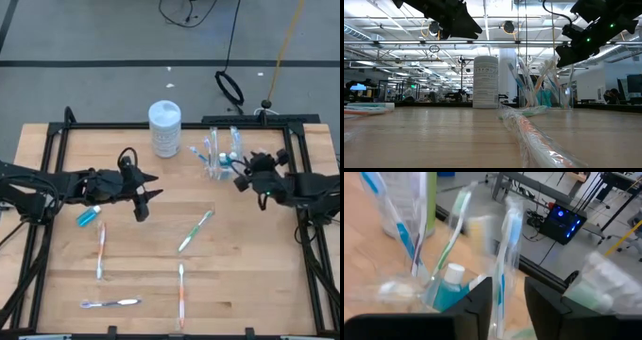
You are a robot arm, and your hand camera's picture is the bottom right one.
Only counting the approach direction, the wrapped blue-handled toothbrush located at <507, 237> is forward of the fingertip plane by 0.06 m.
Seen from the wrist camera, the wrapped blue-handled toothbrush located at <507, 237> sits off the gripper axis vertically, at 0.02 m up.
